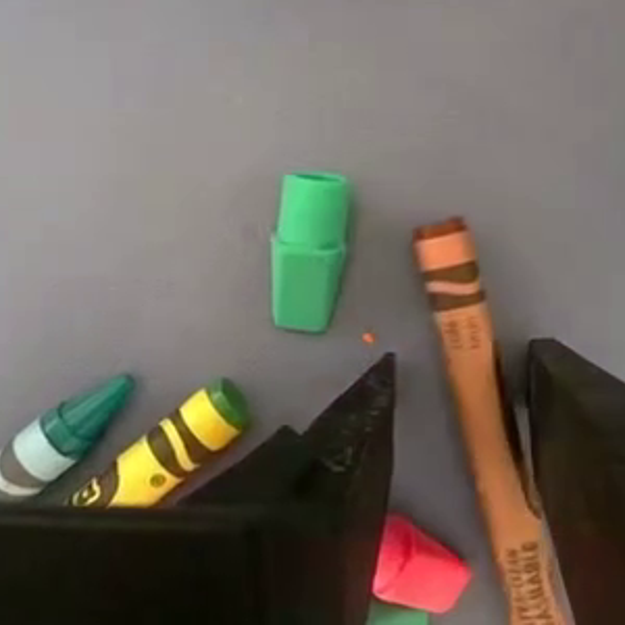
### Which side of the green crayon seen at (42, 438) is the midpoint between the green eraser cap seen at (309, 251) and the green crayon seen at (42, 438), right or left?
right

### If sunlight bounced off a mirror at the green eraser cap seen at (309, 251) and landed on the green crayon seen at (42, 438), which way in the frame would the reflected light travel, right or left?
left

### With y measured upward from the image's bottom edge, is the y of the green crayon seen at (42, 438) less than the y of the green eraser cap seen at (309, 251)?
yes

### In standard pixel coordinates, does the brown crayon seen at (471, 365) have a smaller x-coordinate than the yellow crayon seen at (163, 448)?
no

